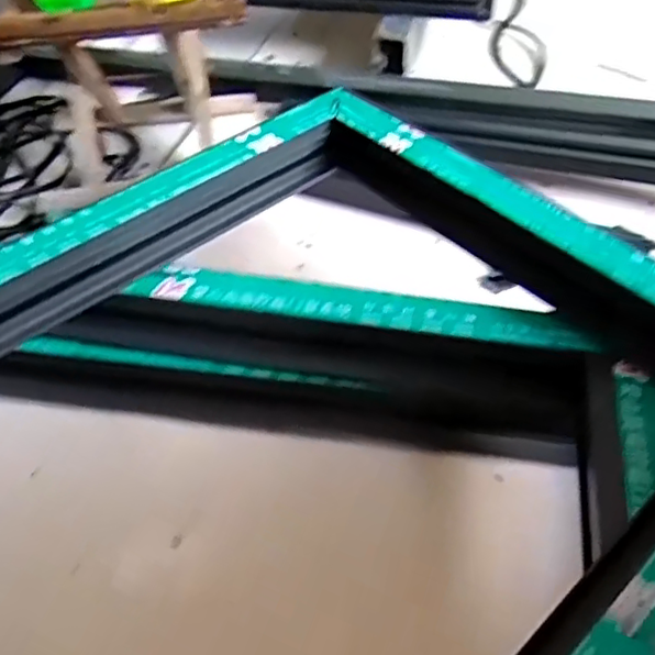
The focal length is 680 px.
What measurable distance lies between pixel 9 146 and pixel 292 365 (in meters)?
0.685

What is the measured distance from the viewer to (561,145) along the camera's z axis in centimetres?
91.9

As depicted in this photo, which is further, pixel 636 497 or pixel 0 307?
pixel 0 307

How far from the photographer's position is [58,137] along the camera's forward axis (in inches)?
42.44

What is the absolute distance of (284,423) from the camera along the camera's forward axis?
72.6cm

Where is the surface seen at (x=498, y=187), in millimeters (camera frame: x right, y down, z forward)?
(163, -134, 635)

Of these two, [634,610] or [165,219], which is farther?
[165,219]

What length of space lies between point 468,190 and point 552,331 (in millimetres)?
154

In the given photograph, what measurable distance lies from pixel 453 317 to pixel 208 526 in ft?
0.980

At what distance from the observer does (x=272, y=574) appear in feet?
2.100

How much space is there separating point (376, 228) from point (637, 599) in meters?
0.637

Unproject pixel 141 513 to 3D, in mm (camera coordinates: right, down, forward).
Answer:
(-173, 171, 649)

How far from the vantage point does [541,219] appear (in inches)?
23.88

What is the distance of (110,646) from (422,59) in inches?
39.73

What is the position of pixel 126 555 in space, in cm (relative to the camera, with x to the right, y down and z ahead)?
(-18.2, 20.5, 63.8)

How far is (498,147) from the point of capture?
3.073 feet

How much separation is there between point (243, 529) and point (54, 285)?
28.6 cm

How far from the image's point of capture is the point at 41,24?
0.759 m

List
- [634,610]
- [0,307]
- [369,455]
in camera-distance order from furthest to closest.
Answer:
[369,455]
[0,307]
[634,610]

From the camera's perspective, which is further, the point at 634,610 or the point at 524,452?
the point at 524,452

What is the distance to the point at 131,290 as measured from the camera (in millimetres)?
664

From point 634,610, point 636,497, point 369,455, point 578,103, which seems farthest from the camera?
point 578,103

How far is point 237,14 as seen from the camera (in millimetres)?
804
